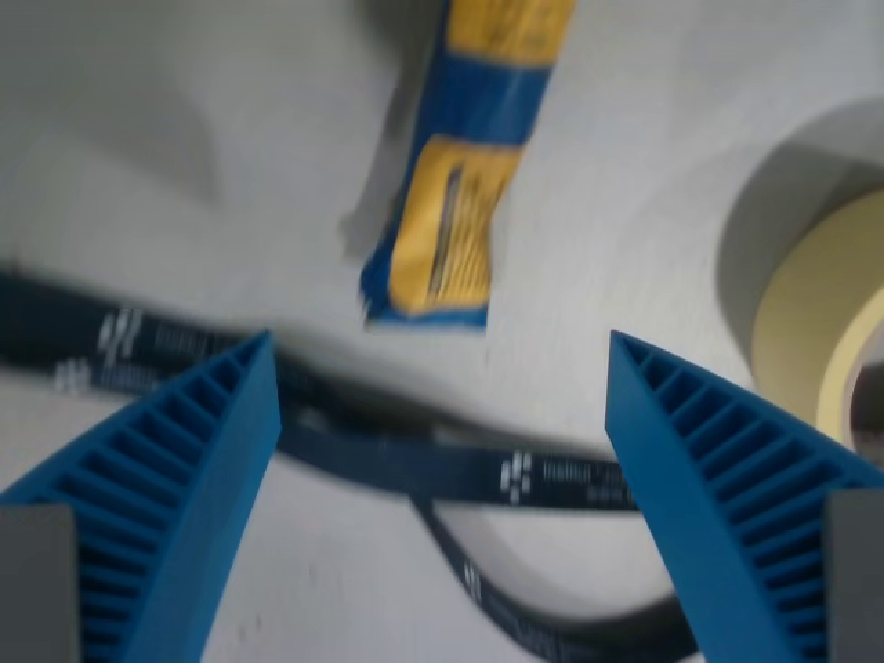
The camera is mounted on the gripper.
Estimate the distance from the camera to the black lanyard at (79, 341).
Somewhere near 26.4cm.
